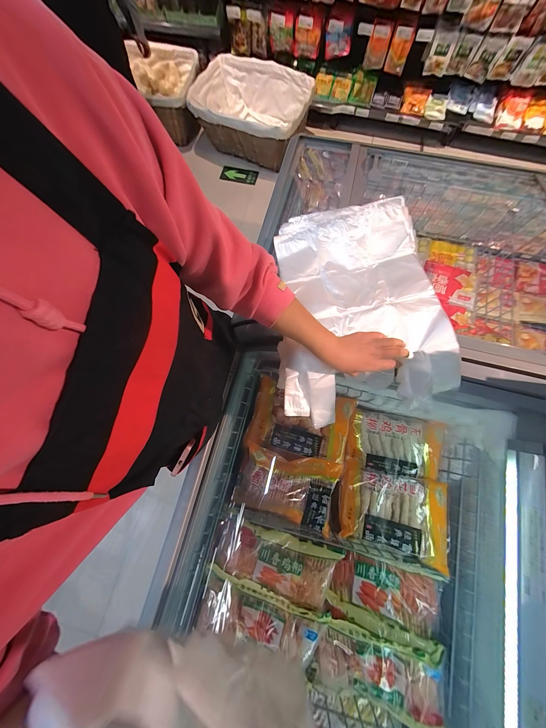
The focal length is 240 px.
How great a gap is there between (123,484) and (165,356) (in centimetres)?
16.8

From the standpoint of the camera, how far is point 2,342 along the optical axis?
0.142m

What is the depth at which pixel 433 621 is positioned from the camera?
0.658m

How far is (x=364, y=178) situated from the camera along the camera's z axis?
1014mm

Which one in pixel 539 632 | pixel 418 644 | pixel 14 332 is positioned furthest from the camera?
pixel 418 644

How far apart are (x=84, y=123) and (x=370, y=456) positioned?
2.923ft

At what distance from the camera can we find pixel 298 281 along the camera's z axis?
55.4 centimetres

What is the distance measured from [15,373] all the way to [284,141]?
2.152 meters

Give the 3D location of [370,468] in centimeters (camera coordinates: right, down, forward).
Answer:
(31.2, 33.4, 77.5)

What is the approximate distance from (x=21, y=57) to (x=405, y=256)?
0.599m

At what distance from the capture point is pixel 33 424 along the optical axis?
168mm

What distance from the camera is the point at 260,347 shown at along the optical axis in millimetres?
658

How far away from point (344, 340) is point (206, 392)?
0.272 m

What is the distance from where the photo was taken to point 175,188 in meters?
0.239

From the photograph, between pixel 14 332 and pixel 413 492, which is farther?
pixel 413 492

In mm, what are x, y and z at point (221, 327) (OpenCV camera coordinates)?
(-128, -90, 601)

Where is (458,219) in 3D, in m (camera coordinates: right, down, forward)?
(0.851, -0.663, 1.114)

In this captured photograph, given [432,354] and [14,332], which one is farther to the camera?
[432,354]

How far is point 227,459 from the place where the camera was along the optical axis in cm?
70.4

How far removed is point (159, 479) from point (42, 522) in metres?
1.214

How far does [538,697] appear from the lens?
445mm

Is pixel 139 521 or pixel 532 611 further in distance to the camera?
pixel 139 521

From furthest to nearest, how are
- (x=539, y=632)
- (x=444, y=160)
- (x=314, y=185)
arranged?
(x=314, y=185)
(x=444, y=160)
(x=539, y=632)
